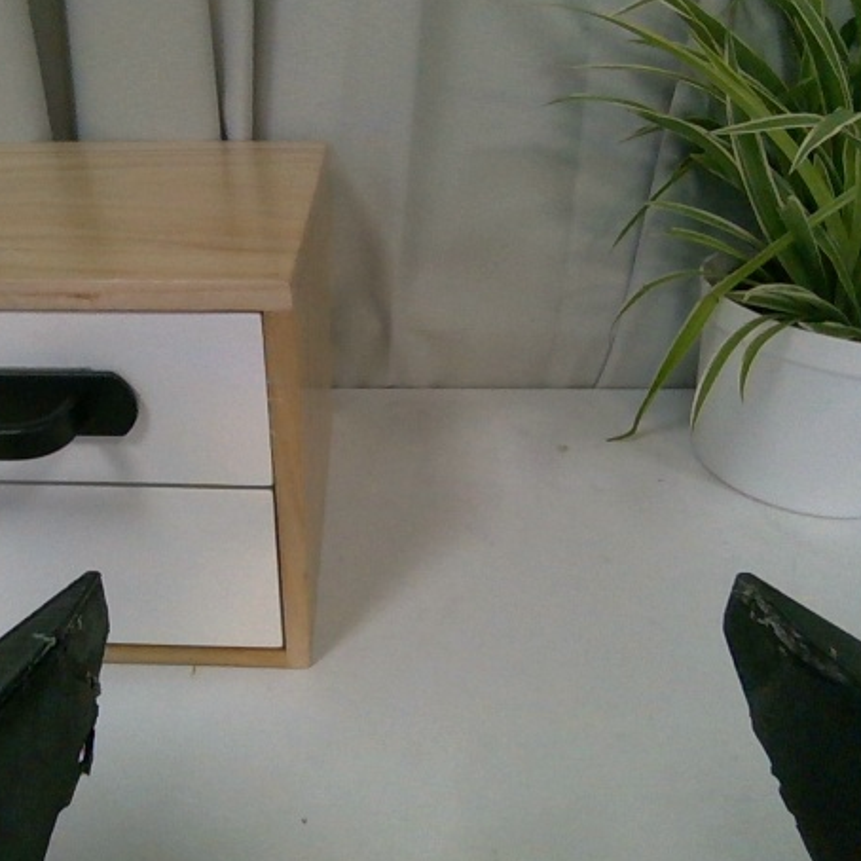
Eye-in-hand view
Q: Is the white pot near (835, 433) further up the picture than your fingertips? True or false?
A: True.
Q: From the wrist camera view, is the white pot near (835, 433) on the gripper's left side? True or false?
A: False.
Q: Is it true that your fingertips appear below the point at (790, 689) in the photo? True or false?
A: False.
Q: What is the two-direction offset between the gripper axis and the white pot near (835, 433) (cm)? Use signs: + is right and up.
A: [28.2, -15.6]
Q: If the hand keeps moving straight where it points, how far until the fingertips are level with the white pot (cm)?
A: 30.3
